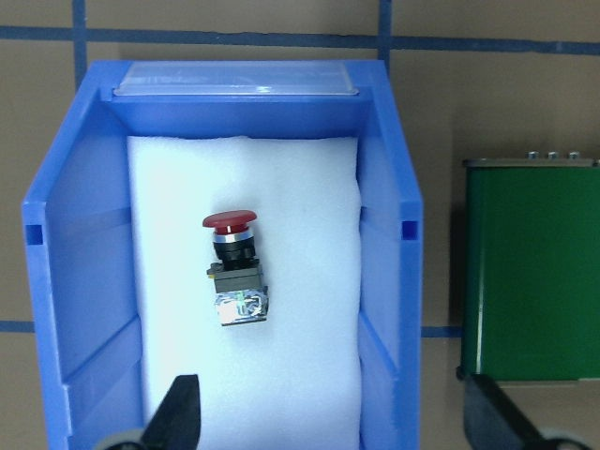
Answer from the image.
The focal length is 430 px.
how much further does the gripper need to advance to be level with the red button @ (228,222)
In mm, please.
around 137 mm

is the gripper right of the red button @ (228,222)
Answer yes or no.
yes

